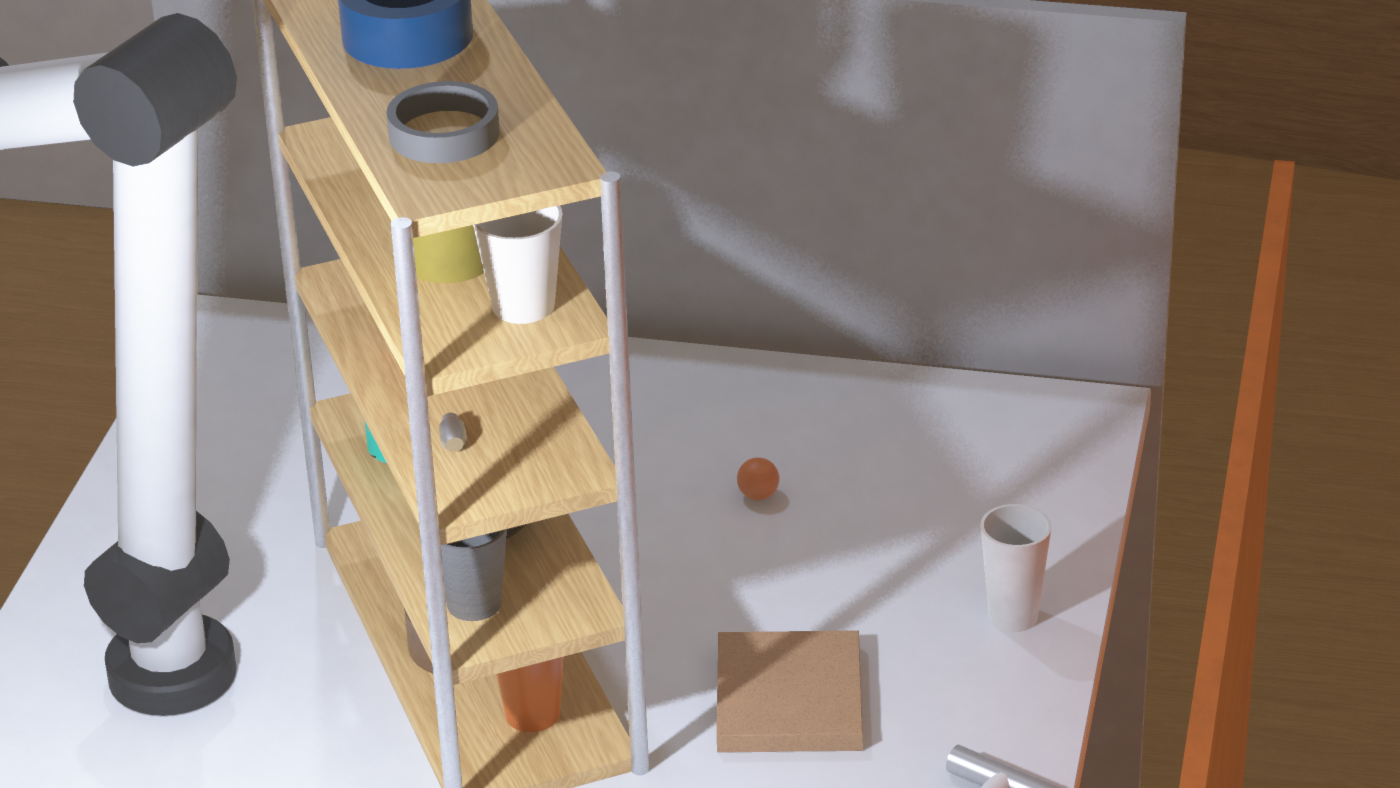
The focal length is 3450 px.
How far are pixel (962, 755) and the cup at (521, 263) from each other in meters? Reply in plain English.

About 0.63 m.

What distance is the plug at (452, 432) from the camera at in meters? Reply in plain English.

It's roughly 2.97 m from the lens.

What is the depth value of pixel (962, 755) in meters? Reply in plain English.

The camera is 3.09 m from pixel (962, 755).

